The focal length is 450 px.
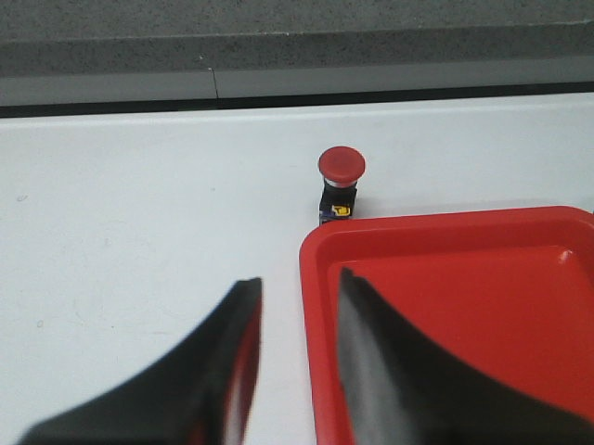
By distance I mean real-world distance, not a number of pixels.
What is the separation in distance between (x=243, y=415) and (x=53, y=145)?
0.470 m

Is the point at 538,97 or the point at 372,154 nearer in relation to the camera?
the point at 372,154

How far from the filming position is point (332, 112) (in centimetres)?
51.3

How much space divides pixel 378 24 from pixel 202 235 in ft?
0.865

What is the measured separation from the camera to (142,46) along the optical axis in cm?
44.1

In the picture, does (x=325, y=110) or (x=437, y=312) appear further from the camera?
(x=325, y=110)

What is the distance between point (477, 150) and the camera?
0.477 meters

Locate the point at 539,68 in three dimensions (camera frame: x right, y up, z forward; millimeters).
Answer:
(261, 144, 495)

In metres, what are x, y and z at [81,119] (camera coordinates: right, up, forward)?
(-0.239, 0.091, 0.506)

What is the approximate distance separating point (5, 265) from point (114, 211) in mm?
98

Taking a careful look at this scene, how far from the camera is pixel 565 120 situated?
1.661ft

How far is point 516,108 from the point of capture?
51.7 cm

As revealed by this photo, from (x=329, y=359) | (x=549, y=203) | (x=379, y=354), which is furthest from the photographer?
(x=549, y=203)

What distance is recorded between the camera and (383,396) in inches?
3.17

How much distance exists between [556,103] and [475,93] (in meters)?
0.090

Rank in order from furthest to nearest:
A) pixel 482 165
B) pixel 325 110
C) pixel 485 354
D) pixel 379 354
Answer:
pixel 325 110 > pixel 482 165 > pixel 485 354 > pixel 379 354

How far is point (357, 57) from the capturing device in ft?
1.529

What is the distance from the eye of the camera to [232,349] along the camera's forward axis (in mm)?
82

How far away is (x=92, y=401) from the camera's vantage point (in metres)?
0.067

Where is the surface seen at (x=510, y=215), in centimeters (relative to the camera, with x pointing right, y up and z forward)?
(18.0, -1.2, 38.8)

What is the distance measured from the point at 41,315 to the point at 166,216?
128 millimetres

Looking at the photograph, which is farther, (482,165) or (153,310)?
(482,165)

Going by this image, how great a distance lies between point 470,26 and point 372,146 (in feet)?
0.480
